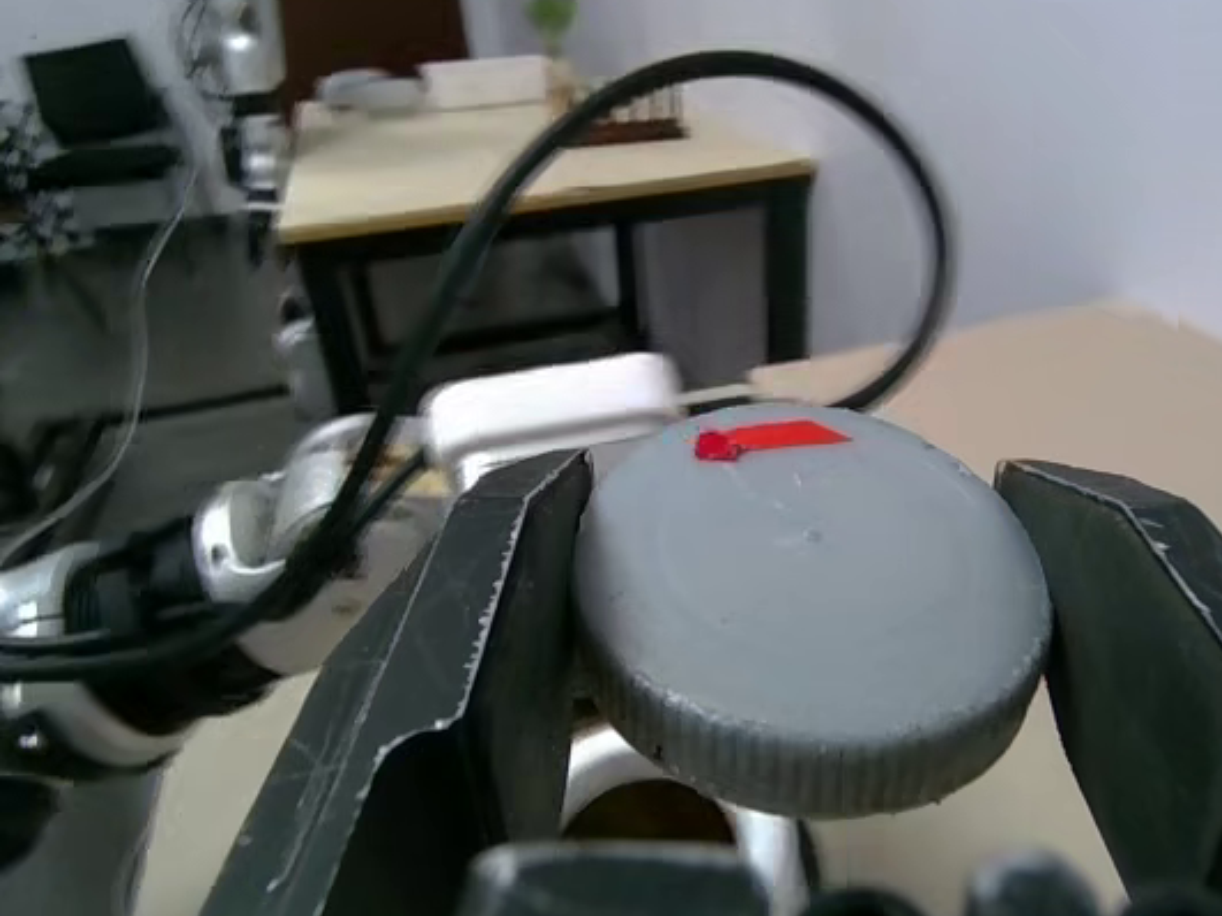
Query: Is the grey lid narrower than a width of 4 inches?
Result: yes
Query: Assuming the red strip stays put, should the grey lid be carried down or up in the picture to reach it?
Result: up
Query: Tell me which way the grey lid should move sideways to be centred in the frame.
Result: left
